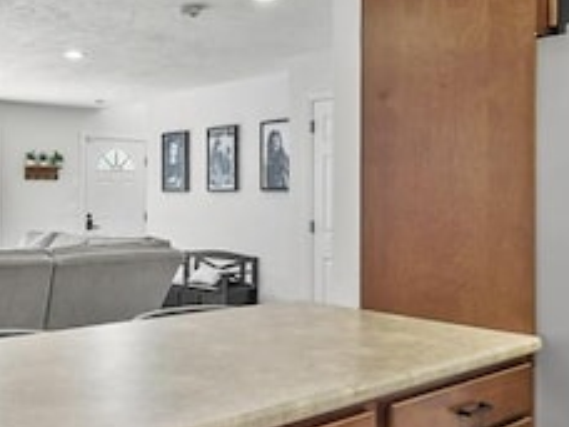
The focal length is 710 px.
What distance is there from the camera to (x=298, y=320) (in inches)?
88.5

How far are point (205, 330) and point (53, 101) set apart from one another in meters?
6.97

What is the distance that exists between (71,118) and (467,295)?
25.0 ft

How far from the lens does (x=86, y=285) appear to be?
14.3ft

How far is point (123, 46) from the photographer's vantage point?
5440 millimetres

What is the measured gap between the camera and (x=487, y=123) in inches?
84.3

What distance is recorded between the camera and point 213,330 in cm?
207

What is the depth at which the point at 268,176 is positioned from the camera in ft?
22.8

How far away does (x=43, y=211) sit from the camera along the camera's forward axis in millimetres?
8637

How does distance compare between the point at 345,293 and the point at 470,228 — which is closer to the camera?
the point at 470,228

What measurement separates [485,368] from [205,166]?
19.9 ft

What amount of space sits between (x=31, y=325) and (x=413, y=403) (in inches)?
123

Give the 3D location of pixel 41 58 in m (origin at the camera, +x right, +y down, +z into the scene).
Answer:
(-2.07, -1.31, 5.83)

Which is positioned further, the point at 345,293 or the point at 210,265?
the point at 210,265

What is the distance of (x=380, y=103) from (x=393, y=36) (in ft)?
0.74

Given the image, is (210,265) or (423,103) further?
(210,265)

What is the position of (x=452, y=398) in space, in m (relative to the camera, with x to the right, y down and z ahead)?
(0.40, 0.45, 1.76)

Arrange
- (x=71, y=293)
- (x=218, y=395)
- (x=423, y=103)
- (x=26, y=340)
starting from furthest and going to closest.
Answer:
(x=71, y=293), (x=423, y=103), (x=26, y=340), (x=218, y=395)

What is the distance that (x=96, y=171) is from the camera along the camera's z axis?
911 cm

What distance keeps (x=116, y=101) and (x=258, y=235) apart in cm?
277

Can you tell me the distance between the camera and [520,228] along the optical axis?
2071mm

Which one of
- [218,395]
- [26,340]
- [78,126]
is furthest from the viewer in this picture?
[78,126]

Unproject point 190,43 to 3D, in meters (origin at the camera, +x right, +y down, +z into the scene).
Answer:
(-0.74, -1.32, 5.44)
